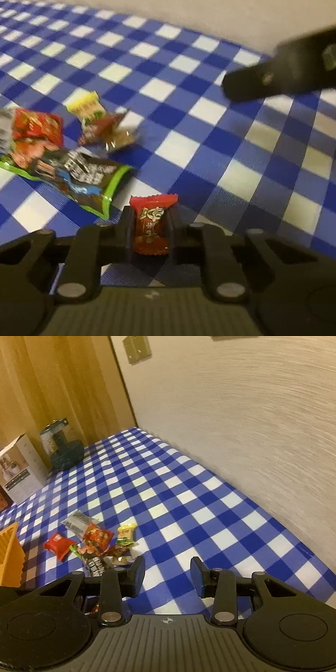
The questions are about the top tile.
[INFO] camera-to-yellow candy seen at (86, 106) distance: 0.235 m
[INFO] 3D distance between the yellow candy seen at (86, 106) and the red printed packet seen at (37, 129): 0.053 m
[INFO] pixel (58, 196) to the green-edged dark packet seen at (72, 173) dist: 0.024 m
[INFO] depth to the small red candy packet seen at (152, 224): 0.145 m
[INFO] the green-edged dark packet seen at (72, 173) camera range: 0.179 m
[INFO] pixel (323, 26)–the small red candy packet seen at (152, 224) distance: 0.276 m
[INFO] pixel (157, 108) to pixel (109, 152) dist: 0.065 m
